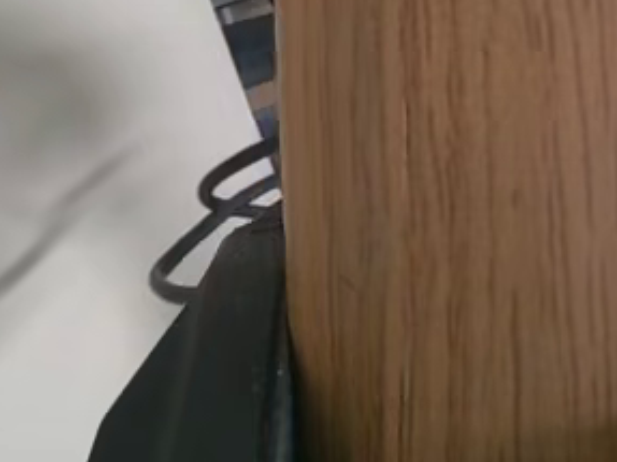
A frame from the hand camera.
Tell me how far into the scene pixel (246,390) sits, measured from the camera. Measure in centimetres. No need to be exact. Write numbers in words. Six centimetres.
What's the range from the camera to pixel (325,254) (centimetres)? No need to be exact. Write numbers in words. Seven centimetres.
Where along the depth axis is pixel (523,347), counting from the camera (centimetres)? No need to be exact. Write numbers in words. Six centimetres.
